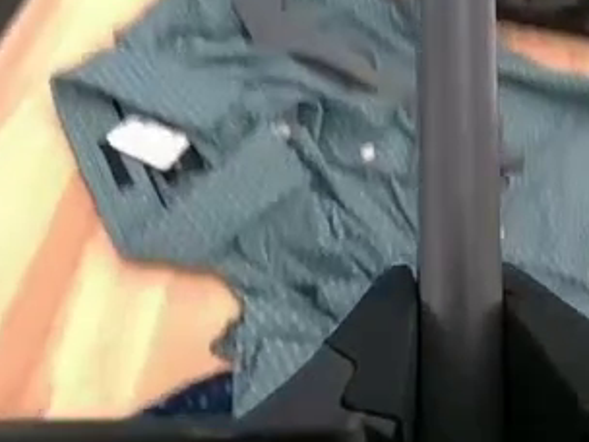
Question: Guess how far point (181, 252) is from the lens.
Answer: Approximately 43.5 centimeters

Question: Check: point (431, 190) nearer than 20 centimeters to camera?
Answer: Yep

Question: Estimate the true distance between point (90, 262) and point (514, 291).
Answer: Approximately 39.5 centimeters

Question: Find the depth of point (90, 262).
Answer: Approximately 44.6 centimeters

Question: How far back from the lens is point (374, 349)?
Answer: Approximately 7.3 centimeters

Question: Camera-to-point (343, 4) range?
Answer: Approximately 58.2 centimeters

